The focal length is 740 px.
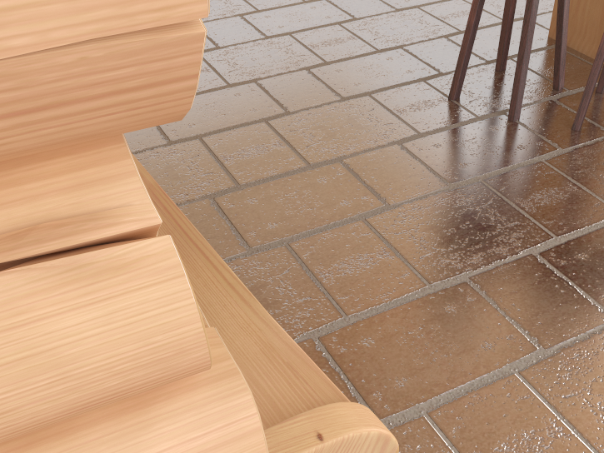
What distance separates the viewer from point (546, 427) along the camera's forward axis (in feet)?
6.07

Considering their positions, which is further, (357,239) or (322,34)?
(322,34)

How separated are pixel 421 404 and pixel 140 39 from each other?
1.57 m

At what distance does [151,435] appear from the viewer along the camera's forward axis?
32.2 inches

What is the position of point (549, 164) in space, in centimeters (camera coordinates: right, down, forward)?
(96, -24, 286)

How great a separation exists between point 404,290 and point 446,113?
120 centimetres

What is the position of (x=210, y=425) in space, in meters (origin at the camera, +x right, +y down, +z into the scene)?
(-0.10, 0.23, 0.84)

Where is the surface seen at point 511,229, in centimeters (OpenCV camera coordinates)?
(72, 1, 253)

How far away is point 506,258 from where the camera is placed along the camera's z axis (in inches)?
94.5

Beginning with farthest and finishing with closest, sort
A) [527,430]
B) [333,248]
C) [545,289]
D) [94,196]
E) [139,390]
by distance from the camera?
[333,248], [545,289], [527,430], [139,390], [94,196]

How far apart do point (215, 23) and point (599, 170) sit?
7.41 feet

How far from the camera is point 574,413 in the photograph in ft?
6.18

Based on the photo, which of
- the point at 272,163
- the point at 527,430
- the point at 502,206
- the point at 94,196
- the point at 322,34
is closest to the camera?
the point at 94,196

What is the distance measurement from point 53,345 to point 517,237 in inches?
80.7

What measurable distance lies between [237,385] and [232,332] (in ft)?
3.36

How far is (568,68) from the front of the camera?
3.56 m

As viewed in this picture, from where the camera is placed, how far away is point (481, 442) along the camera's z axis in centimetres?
182

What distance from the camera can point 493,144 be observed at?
2994 millimetres

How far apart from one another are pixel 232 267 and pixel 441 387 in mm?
794

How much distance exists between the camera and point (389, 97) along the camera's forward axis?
335 centimetres

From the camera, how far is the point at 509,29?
3.40 m

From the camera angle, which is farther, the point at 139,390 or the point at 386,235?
the point at 386,235

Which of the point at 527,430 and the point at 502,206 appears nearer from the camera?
the point at 527,430
